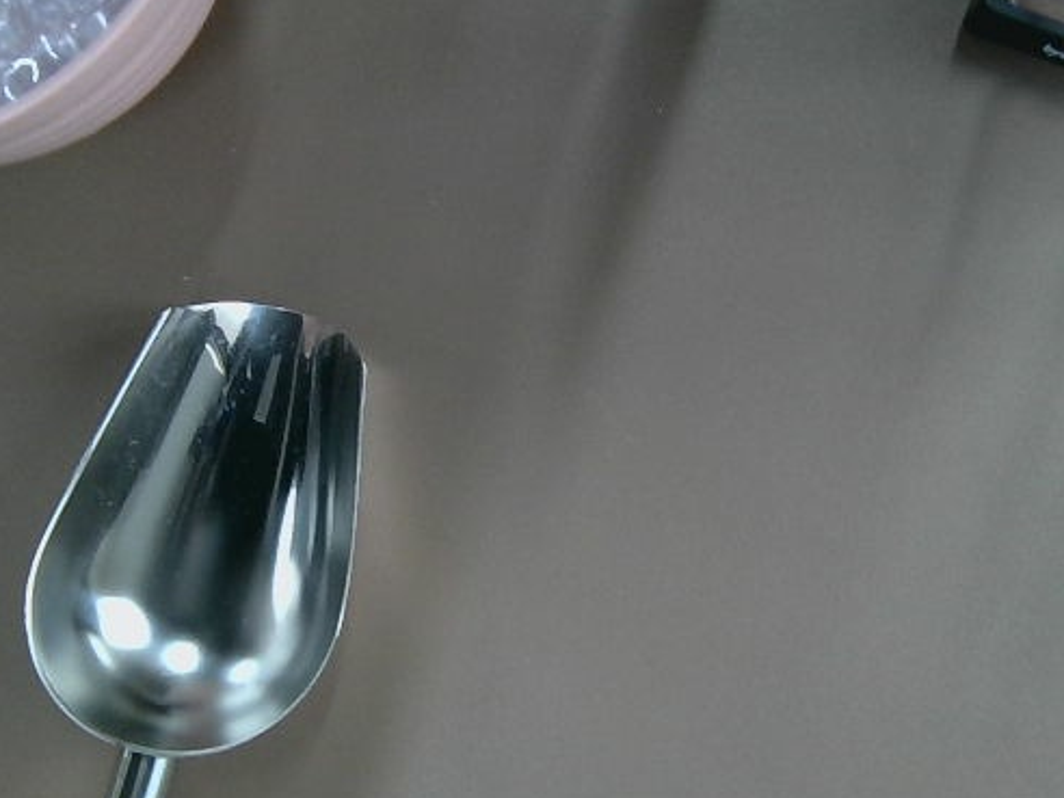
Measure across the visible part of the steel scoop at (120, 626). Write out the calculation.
Actual size ≈ 8.9 cm
Opposite edges: (28, 578), (287, 713)
Size in the image = √((287 − 28)² + (713 − 578)²) = 292 px
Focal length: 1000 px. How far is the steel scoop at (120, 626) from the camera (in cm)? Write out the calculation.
Distance = focal length × actual size ÷ size in the image = 1000 × 8.9 ÷ 292 = 30.5 cm
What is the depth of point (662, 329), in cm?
33.8
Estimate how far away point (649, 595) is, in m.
0.340
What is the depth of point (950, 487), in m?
0.335
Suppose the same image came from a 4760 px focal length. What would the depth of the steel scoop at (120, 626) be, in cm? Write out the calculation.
Distance = focal length × actual size ÷ size in the image = 4760 × 8.9 ÷ 292 = 145.1 cm
